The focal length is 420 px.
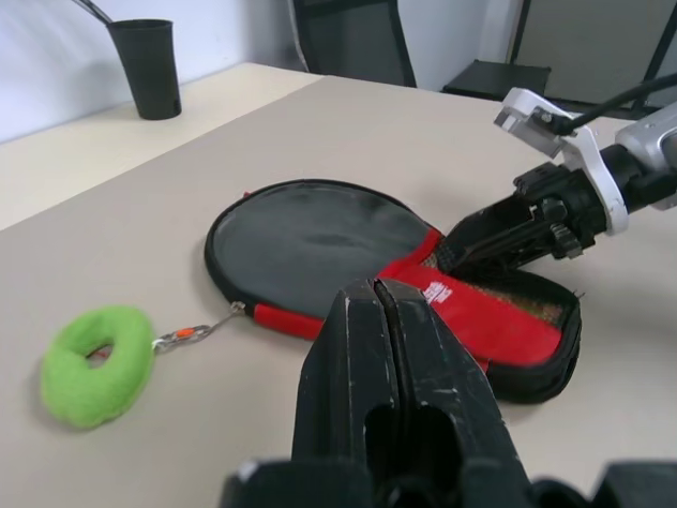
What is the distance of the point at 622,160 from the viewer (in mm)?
266

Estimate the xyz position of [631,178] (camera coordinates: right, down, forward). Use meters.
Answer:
(0.186, -0.048, 0.265)

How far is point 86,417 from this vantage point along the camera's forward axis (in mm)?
216

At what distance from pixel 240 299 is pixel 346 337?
23.0 cm

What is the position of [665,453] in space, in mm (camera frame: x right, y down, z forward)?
(179, 110, 228)

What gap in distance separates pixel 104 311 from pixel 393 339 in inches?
9.49

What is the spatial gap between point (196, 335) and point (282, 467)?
24.4cm

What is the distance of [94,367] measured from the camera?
0.805 ft

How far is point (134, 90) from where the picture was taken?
0.638m

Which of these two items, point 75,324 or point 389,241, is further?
point 389,241

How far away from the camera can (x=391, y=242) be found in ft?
1.147

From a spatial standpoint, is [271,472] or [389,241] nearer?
[271,472]

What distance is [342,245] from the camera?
1.128ft

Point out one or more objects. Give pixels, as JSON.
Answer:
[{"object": "mesh", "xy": [510, 299]}]

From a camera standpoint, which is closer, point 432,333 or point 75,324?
point 432,333

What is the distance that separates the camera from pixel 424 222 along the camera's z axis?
37.4 cm

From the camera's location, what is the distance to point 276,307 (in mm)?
278

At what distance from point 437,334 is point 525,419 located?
214 mm
